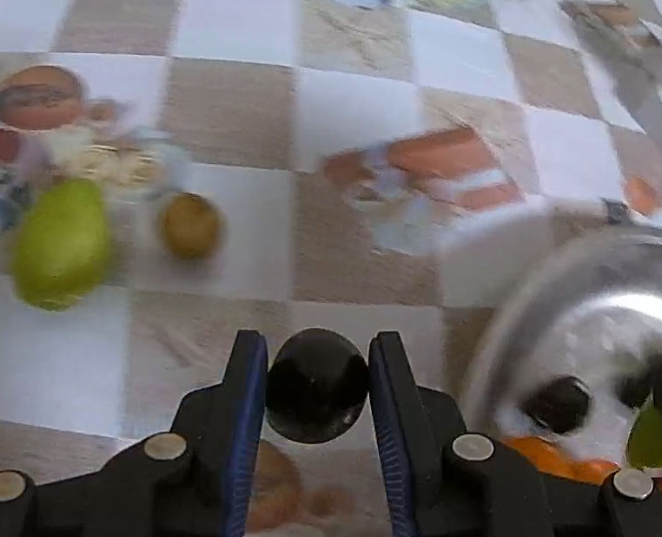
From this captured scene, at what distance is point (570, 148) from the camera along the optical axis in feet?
0.920

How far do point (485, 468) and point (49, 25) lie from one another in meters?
0.289

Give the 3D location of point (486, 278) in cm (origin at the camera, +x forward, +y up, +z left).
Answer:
(24.0, -0.5, -7.1)

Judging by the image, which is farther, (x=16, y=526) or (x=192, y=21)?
(x=192, y=21)

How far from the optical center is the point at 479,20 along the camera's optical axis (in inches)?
11.94

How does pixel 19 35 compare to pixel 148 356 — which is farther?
pixel 19 35

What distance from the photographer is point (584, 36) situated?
1.064ft

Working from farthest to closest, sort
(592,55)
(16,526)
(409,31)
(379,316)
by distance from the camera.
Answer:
(592,55) > (409,31) > (379,316) > (16,526)

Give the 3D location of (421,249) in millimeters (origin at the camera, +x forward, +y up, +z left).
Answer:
(238, 8, -41)

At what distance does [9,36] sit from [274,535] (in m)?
0.276

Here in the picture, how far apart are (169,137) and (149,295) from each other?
0.075m

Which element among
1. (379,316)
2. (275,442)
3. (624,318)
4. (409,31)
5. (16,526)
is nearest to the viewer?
(16,526)

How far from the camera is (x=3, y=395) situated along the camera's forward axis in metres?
0.178

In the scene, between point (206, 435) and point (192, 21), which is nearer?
point (206, 435)

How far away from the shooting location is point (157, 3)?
0.256 m

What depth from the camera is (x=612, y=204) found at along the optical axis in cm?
27.3

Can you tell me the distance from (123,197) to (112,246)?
23 mm

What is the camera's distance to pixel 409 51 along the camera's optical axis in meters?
0.279

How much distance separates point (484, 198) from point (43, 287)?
201mm

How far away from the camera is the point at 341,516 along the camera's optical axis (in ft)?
0.626

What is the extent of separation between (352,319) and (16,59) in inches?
8.49

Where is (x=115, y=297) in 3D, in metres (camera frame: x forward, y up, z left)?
(0.203, -0.013, 0.086)

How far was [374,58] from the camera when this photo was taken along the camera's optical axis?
27.1 centimetres
